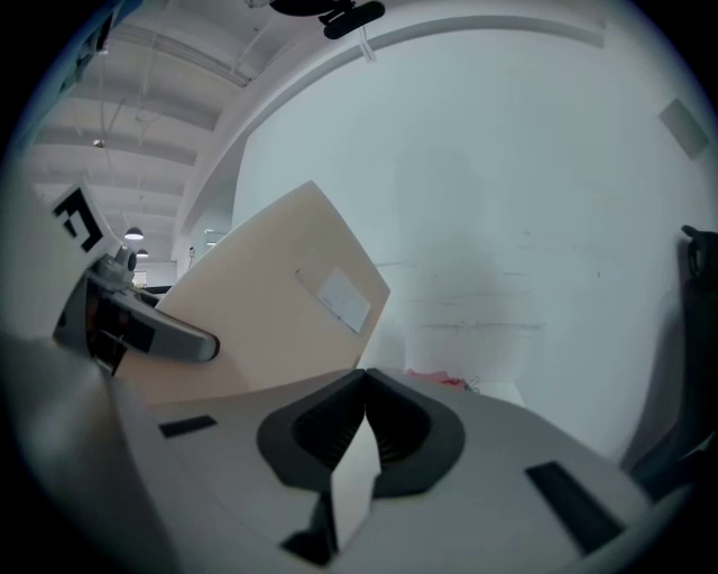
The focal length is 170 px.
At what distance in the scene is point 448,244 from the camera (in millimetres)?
368

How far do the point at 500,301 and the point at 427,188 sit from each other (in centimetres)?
32.0

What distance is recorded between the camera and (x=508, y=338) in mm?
305

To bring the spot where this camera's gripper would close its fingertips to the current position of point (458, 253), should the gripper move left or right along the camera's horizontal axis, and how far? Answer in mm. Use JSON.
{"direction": "right", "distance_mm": 228}

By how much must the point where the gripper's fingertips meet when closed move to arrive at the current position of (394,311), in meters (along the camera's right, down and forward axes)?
(0.091, 0.016, 0.330)

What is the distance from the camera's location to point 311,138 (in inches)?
22.31

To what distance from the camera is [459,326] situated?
0.360m

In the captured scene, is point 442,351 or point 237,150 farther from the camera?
point 237,150

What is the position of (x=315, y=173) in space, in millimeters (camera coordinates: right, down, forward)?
(-173, -417, 554)

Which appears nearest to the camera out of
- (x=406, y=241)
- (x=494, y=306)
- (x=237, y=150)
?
(x=494, y=306)

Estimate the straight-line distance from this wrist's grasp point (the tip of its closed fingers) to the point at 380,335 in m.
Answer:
0.365

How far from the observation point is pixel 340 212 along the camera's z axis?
507 millimetres

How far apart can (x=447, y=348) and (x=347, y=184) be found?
550 mm

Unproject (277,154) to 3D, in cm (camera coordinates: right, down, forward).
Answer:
(-42.8, -66.2, 67.9)

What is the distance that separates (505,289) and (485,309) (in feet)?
0.211

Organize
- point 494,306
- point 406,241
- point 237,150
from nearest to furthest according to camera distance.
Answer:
point 494,306
point 406,241
point 237,150

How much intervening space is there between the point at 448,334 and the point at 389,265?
0.745ft

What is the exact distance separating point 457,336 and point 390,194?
1.326 ft

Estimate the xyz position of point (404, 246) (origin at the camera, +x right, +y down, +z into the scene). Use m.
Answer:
(0.107, -0.099, 0.418)

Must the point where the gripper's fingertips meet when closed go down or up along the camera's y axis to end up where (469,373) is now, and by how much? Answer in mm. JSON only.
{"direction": "down", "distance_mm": 163}

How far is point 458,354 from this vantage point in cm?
36.0

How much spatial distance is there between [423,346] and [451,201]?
1.203 ft

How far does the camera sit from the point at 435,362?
385mm

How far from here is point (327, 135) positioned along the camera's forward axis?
527mm

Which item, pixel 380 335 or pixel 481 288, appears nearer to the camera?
pixel 481 288

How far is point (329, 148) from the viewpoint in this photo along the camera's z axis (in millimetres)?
523

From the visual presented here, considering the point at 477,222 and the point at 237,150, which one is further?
the point at 237,150
